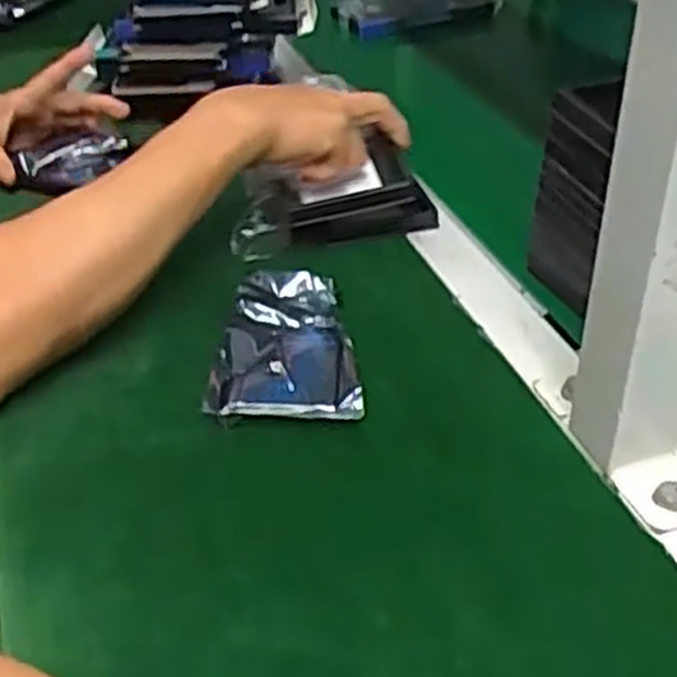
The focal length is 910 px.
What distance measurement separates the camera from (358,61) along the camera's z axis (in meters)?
1.111

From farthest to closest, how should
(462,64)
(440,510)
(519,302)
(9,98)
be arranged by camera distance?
1. (462,64)
2. (9,98)
3. (519,302)
4. (440,510)

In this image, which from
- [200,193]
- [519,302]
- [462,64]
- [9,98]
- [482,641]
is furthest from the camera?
[462,64]

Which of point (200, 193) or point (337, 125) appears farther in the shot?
point (337, 125)

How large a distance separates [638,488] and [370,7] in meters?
0.800

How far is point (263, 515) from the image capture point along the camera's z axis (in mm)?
444

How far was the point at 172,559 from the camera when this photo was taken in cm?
42.0

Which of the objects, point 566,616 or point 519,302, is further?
point 519,302

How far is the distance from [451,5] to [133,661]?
0.917m

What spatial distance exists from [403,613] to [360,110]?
383 millimetres

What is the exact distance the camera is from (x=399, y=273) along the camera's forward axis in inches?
24.89

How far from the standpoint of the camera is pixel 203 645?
1.253 ft

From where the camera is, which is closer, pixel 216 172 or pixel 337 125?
pixel 216 172

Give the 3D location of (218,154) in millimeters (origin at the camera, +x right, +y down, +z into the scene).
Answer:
(-70, -106, 527)

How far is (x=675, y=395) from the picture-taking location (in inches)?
17.36

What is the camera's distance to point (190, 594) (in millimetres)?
403

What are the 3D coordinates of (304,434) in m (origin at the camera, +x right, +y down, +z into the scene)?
(-0.019, 0.052, 0.497)

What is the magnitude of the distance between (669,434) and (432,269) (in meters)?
0.221

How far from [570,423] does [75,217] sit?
0.289 metres

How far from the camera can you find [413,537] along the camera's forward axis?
1.406 feet

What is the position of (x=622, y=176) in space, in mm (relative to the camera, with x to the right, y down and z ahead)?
(124, -70, 407)

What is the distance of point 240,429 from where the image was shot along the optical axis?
0.498 m

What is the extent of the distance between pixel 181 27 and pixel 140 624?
0.592 m
